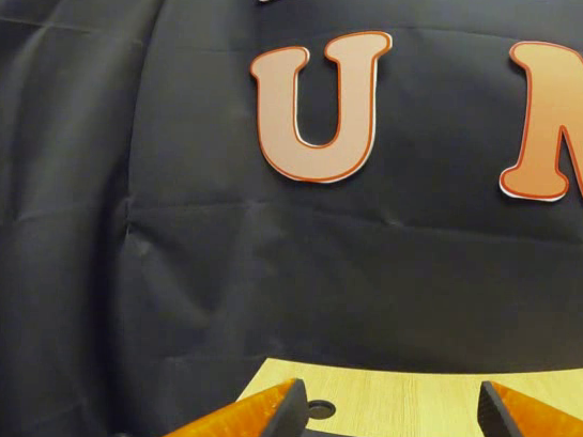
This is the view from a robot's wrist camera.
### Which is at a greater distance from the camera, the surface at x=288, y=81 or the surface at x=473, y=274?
the surface at x=288, y=81

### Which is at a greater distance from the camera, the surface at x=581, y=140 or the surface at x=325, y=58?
the surface at x=325, y=58

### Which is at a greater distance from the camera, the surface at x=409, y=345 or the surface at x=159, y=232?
the surface at x=159, y=232

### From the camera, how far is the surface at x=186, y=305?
75.3 cm

